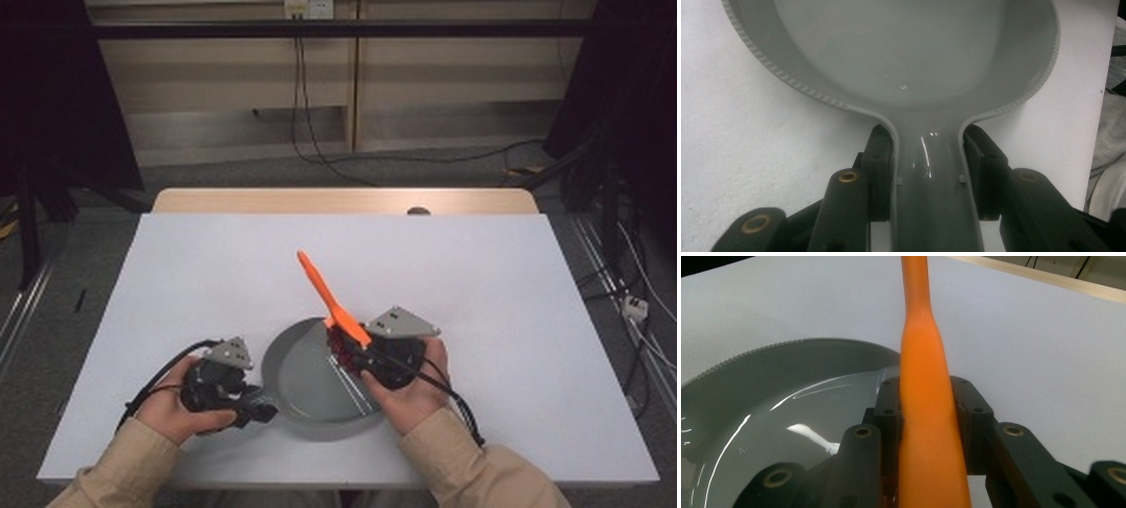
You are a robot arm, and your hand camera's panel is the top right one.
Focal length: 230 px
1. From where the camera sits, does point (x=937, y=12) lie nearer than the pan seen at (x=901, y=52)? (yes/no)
no
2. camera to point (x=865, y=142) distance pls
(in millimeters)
about 102 millimeters
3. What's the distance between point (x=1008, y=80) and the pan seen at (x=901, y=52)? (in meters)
about 0.058 meters
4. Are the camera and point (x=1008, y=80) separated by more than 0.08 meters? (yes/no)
yes
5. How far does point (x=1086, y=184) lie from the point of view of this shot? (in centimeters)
about 13.7 centimeters
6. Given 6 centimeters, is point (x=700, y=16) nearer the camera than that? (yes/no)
no
